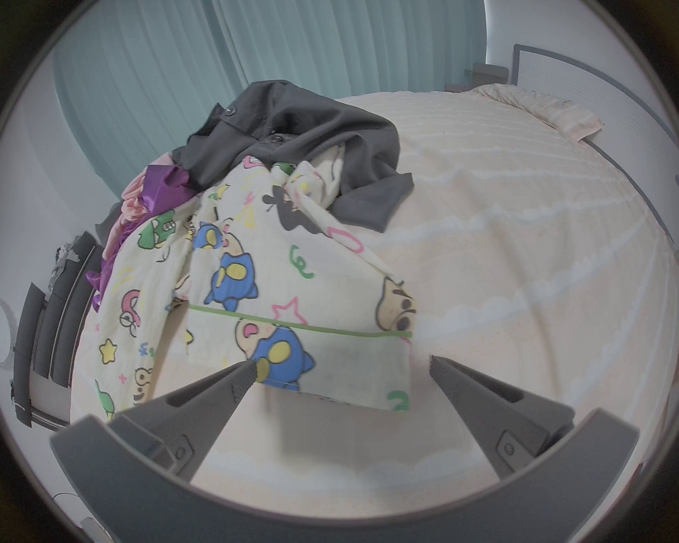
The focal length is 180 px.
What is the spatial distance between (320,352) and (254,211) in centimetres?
10.1

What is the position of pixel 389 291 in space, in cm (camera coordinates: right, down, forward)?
(2.9, 1.1, 10.3)

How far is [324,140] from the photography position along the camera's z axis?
0.399 ft

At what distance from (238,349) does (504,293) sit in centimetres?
17.6

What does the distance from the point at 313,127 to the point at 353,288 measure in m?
0.133

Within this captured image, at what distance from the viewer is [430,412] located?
0.234ft

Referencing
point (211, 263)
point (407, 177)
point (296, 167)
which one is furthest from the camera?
point (407, 177)

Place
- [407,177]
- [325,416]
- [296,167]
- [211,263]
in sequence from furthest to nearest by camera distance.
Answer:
[407,177] → [296,167] → [211,263] → [325,416]

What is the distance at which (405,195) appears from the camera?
164 millimetres

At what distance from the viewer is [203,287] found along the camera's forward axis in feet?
0.358

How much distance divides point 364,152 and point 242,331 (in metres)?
0.149

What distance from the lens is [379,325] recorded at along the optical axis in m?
0.100

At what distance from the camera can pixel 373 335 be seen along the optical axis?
0.324 ft

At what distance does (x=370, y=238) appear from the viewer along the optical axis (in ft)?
0.465

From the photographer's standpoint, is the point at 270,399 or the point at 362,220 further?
the point at 362,220

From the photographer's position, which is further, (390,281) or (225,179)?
(225,179)

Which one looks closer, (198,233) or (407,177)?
(198,233)

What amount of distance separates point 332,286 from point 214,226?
0.114 metres

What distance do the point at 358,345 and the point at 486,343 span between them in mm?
76

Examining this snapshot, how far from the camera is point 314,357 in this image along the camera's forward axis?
0.097m

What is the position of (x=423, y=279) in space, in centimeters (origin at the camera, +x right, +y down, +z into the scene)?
(5.6, 0.5, 11.3)

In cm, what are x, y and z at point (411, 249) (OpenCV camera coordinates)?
(5.3, -1.6, 12.8)

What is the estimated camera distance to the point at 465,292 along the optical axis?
0.336ft
